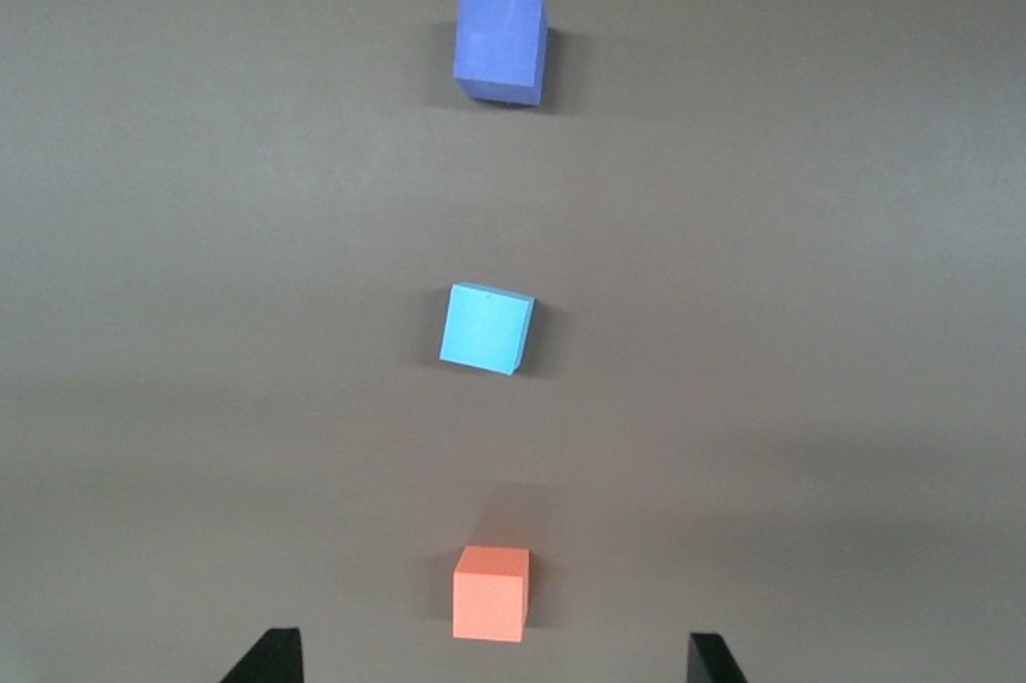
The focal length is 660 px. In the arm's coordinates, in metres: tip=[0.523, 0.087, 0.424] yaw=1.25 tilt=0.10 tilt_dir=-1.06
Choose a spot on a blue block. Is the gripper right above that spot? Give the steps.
Blue block: pixel (501, 41)
Going straight down, the gripper lands at: (560, 384)
Offset right in the image ~ -0.039 m
Offset up in the image ~ 0.261 m
Image right, in the arm's axes = (cos(yaw), sin(yaw)) = (cos(1.25), sin(1.25)) = (0.315, 0.949)
Image up, in the arm's axes = (-sin(yaw), cos(yaw)) = (-0.949, 0.315)
Move = offset right * image right + offset up * image up = -0.039 * (0.315, 0.949) + 0.261 * (-0.949, 0.315) = (-0.260, 0.045) m
New position = tip + move = (0.523, 0.087) + (-0.260, 0.045) = (0.263, 0.132) m
Distance to move = sqrt((-0.260)**2 + 0.045**2) = 0.264 m
Lined up (within 0.02 m)? 0.264 >= 0.02, so no
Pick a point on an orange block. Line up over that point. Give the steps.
Orange block: pixel (491, 573)
Going straight down, the gripper lands at: (560, 384)
Offset right in the image ~ -0.061 m
Offset up in the image ~ -0.160 m
Image right, in the arm's axes = (cos(yaw), sin(yaw)) = (cos(1.25), sin(1.25)) = (0.315, 0.949)
Image up, in the arm's axes = (-sin(yaw), cos(yaw)) = (-0.949, 0.315)
Move = offset right * image right + offset up * image up = -0.061 * (0.315, 0.949) + (-0.160) * (-0.949, 0.315) = (0.133, -0.108) m
New position = tip + move = (0.523, 0.087) + (0.133, -0.108) = (0.656, -0.021) m
Distance to move = sqrt(0.133**2 + (-0.108)**2) = 0.171 m
Lined up before the move (within 0.02 m)? 0.171 >= 0.02, so no
